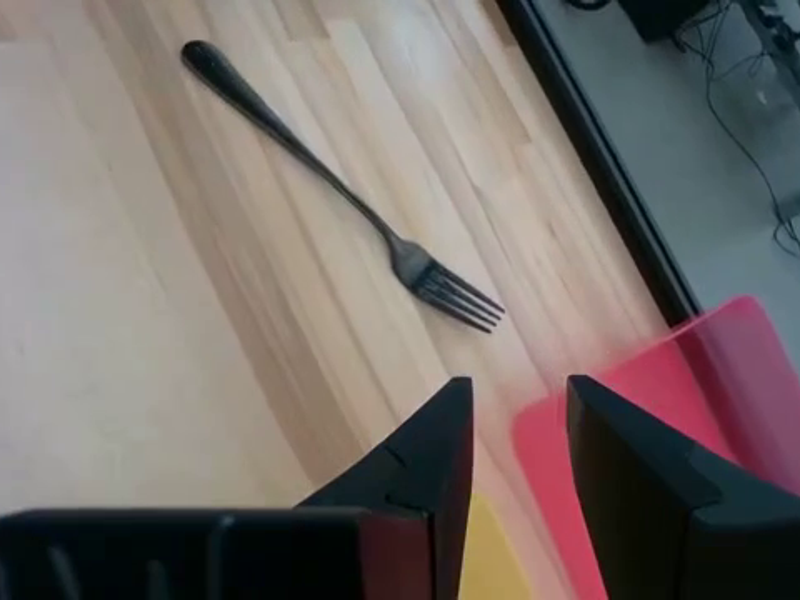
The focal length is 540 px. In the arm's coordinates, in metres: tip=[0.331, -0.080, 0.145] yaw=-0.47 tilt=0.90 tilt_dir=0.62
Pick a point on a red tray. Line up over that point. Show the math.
Red tray: at (729, 400)
Where the gripper would land: (316, 471)
Gap right in the image: about 0.278 m
Gap up in the image: about 0.062 m
Image right, in the arm's axes = (cos(yaw), sin(yaw)) = (cos(-0.47), sin(-0.47)) = (0.892, -0.453)
Image up, in the arm's axes = (-sin(yaw), cos(yaw)) = (0.453, 0.892)
Move = gap right * image right + gap up * image up = 0.278 * (0.892, -0.453) + 0.062 * (0.453, 0.892) = (0.276, -0.071) m
Target = tip + move = (0.331, -0.080) + (0.276, -0.071) = (0.607, -0.151) m
Length of the move = sqrt(0.276^2 + (-0.071)^2) = 0.285 m
Already lined up (within 0.02 m)? 0.285 >= 0.02, so no
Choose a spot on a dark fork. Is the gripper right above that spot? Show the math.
Dark fork: at (345, 189)
Where the gripper would land: (316, 471)
Gap right in the image: about -0.003 m
Gap up in the image: about 0.143 m
Image right, in the arm's axes = (cos(yaw), sin(yaw)) = (cos(-0.47), sin(-0.47)) = (0.892, -0.453)
Image up, in the arm's axes = (-sin(yaw), cos(yaw)) = (0.453, 0.892)
Move = gap right * image right + gap up * image up = -0.003 * (0.892, -0.453) + 0.143 * (0.453, 0.892) = (0.062, 0.129) m
Target = tip + move = (0.331, -0.080) + (0.062, 0.129) = (0.393, 0.049) m
Length of the move = sqrt(0.062^2 + 0.129^2) = 0.143 m
Lined up (within 0.02 m)? 0.143 >= 0.02, so no
